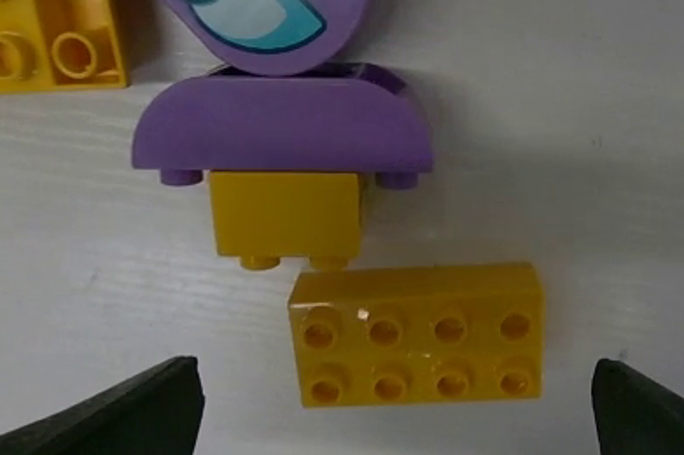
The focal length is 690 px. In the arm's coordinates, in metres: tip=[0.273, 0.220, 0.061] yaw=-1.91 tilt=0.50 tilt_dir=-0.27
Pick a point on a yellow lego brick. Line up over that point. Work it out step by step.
Yellow lego brick: at (399, 336)
Going straight down, the gripper lands at: (401, 334)
Offset right in the image ≈ 0.000 m
Offset up in the image ≈ 0.000 m
Image right, in the arm's axes = (cos(yaw), sin(yaw)) = (cos(-1.91), sin(-1.91)) = (-0.333, -0.943)
Image up, in the arm's axes = (-sin(yaw), cos(yaw)) = (0.943, -0.333)
Move = offset right * image right + offset up * image up = 0.000 * (-0.333, -0.943) + 0.000 * (0.943, -0.333) = (0.000, 0.000) m
Goal = tip + move = (0.273, 0.220) + (0.000, 0.000) = (0.273, 0.220) m
Length of the move = sqrt(0.000^2 + 0.000^2) = 0.000 m
Lined up before moving (within 0.02 m)? 0.000 < 0.02, so yes
